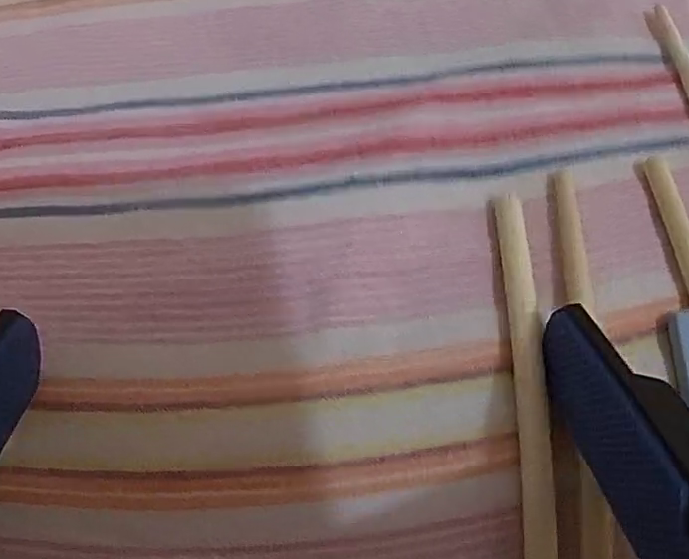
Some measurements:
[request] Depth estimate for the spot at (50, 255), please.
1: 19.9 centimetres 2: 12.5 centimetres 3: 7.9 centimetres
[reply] 2
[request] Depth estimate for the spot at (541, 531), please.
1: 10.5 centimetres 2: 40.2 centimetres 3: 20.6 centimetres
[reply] 1
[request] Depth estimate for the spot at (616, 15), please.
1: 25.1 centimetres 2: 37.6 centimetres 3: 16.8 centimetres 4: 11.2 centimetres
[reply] 3
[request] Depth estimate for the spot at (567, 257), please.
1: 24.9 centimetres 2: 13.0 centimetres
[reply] 2
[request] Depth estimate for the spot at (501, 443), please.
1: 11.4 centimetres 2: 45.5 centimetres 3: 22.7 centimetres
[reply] 1
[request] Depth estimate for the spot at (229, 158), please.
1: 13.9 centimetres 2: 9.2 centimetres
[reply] 1
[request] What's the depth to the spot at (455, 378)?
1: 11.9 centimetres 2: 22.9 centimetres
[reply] 1
